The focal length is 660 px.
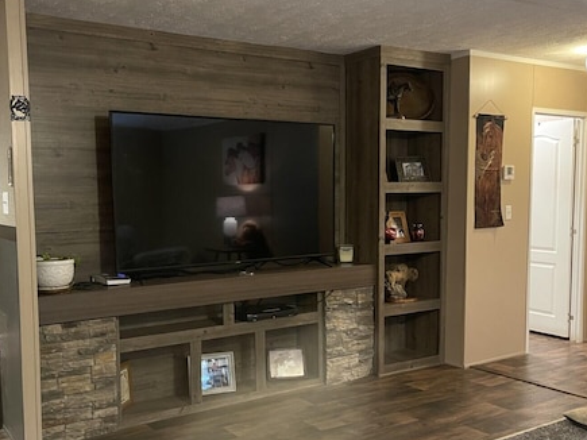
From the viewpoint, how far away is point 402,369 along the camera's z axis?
16.4ft

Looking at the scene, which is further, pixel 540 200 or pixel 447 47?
pixel 540 200

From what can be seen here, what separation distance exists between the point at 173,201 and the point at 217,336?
89 cm

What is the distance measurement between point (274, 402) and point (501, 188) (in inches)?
97.0

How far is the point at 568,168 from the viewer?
5.99 metres

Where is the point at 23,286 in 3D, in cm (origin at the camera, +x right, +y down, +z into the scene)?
(-138, 34, 334)

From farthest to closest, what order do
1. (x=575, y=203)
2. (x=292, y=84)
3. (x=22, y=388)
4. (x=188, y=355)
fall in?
(x=575, y=203), (x=292, y=84), (x=188, y=355), (x=22, y=388)

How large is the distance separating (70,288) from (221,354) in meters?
1.14

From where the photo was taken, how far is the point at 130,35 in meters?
4.11

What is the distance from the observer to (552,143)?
241 inches

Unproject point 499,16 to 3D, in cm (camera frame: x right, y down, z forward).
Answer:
(122, -120, 400)

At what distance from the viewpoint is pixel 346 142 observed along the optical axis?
5.10 meters

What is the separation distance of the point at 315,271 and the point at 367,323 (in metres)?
0.62

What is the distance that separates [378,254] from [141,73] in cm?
207

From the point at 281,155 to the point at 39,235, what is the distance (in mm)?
1665

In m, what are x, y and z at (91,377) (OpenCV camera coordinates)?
(-1.13, 0.87, 3.61)

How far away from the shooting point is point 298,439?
3.63 metres

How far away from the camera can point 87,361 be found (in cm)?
360

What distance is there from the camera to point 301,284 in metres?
4.47

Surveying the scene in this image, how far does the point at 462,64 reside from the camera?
503cm

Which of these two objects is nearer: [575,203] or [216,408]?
[216,408]

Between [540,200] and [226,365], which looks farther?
[540,200]

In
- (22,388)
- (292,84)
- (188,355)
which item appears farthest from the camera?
(292,84)
